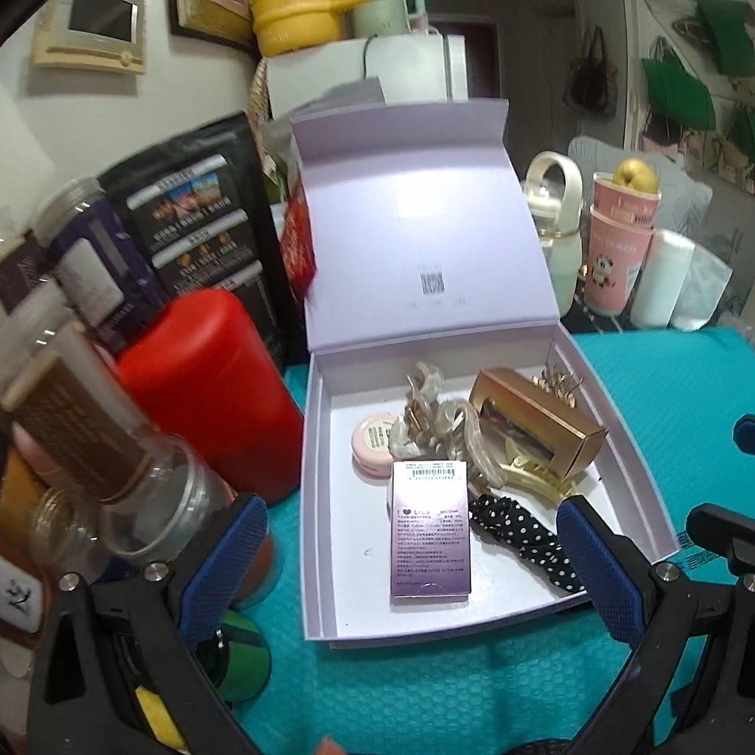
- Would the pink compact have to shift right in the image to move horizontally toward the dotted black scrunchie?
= yes
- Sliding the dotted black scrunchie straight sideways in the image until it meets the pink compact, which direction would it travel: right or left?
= left
